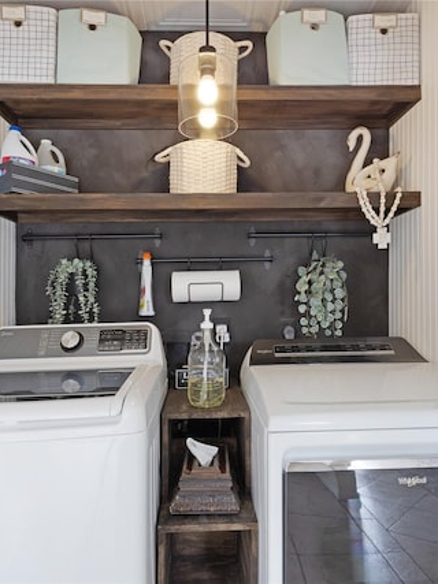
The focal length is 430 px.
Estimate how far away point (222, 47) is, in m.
1.74
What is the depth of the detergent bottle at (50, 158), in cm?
190.2
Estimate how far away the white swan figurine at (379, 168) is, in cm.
182.7
